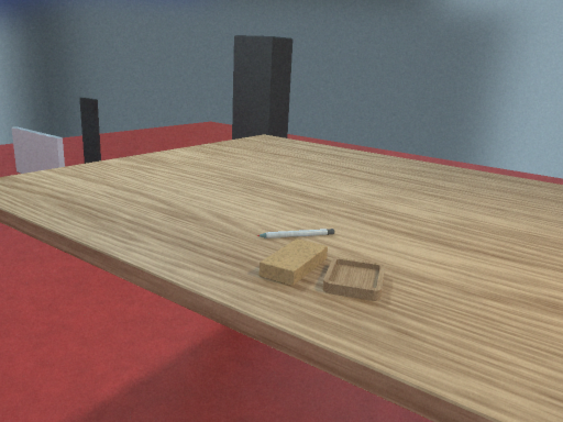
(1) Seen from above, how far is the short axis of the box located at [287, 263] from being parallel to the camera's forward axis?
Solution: 61°
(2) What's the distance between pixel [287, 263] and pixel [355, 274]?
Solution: 9 cm
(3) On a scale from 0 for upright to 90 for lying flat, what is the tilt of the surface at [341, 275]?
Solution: 90°
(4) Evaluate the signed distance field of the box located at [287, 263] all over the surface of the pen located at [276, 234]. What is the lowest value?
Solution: 5 cm
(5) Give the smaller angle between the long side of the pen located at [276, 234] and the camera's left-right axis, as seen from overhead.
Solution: 16°
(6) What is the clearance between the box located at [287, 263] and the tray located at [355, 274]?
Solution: 2 cm
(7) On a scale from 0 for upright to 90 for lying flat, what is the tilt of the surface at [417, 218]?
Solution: 90°
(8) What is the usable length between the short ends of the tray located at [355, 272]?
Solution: 7 cm
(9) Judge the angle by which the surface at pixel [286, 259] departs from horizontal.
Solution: 0°
